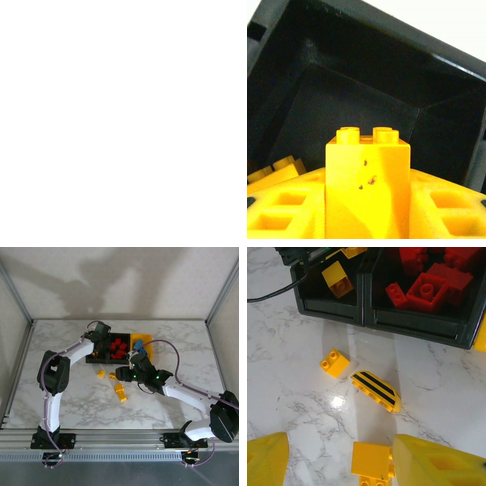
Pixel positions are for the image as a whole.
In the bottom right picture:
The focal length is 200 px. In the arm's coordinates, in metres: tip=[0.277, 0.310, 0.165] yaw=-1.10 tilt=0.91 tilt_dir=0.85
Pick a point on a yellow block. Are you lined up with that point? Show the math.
Yellow block: at (372, 461)
Spot straight below the gripper: (399, 446)
Offset right in the image ≈ -0.023 m
Offset up in the image ≈ -0.014 m
Image right, in the arm's axes = (cos(yaw), sin(yaw)) = (cos(-1.10), sin(-1.10)) = (0.454, -0.891)
Image up, in the arm's axes = (-sin(yaw), cos(yaw)) = (0.891, 0.454)
Move = offset right × image right + offset up × image up = -0.023 × (0.454, -0.891) + (-0.014) × (0.891, 0.454) = (-0.023, 0.014) m
Goal = tip + move = (0.277, 0.310) + (-0.023, 0.014) = (0.254, 0.324) m
Length of the move = √((-0.023)² + 0.014²) = 0.027 m
Lined up (within 0.02 m)? 0.027 ≥ 0.02, so no
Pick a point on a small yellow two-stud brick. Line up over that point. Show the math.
Small yellow two-stud brick: at (334, 362)
Spot straight below the gripper: (399, 446)
Offset right in the image ≈ -0.065 m
Offset up in the image ≈ 0.102 m
Image right, in the arm's axes = (cos(yaw), sin(yaw)) = (cos(-1.10), sin(-1.10)) = (0.454, -0.891)
Image up, in the arm's axes = (-sin(yaw), cos(yaw)) = (0.891, 0.454)
Move = offset right × image right + offset up × image up = -0.065 × (0.454, -0.891) + 0.102 × (0.891, 0.454) = (0.061, 0.104) m
Goal = tip + move = (0.277, 0.310) + (0.061, 0.104) = (0.338, 0.414) m
Length of the move = √(0.061² + 0.104²) = 0.121 m
Lined up before moving (within 0.02 m)? 0.121 ≥ 0.02, so no
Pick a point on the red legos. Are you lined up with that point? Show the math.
Red legos: at (429, 287)
Spot straight below the gripper: (399, 446)
Offset right in the image ≈ 0.061 m
Offset up in the image ≈ 0.163 m
Image right, in the arm's axes = (cos(yaw), sin(yaw)) = (cos(-1.10), sin(-1.10)) = (0.454, -0.891)
Image up, in the arm's axes = (-sin(yaw), cos(yaw)) = (0.891, 0.454)
Move = offset right × image right + offset up × image up = 0.061 × (0.454, -0.891) + 0.163 × (0.891, 0.454) = (0.173, 0.020) m
Goal = tip + move = (0.277, 0.310) + (0.173, 0.020) = (0.450, 0.330) m
Length of the move = √(0.173² + 0.020²) = 0.174 m
Lined up (within 0.02 m)? 0.174 ≥ 0.02, so no
